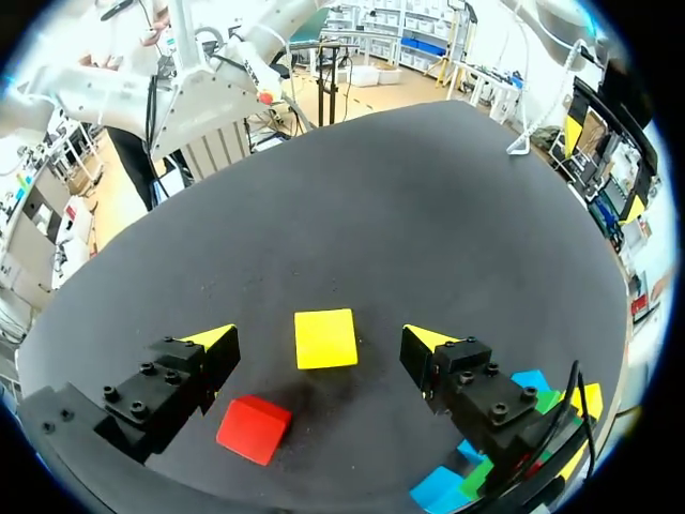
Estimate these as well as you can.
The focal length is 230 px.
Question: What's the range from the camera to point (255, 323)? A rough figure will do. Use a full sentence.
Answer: From the viewpoint of this photo, point (255, 323) is 14 cm away.

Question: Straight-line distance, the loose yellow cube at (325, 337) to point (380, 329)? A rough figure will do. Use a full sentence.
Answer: A straight line from the loose yellow cube at (325, 337) to point (380, 329) would be 5 cm long.

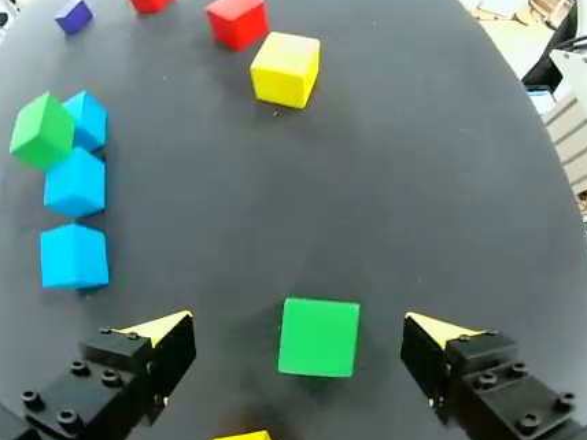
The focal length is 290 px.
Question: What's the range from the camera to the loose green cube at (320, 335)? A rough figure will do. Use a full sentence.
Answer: From the viewpoint of this photo, the loose green cube at (320, 335) is 10 cm away.

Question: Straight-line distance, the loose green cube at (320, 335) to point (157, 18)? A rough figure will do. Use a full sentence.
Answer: A straight line from the loose green cube at (320, 335) to point (157, 18) would be 28 cm long.

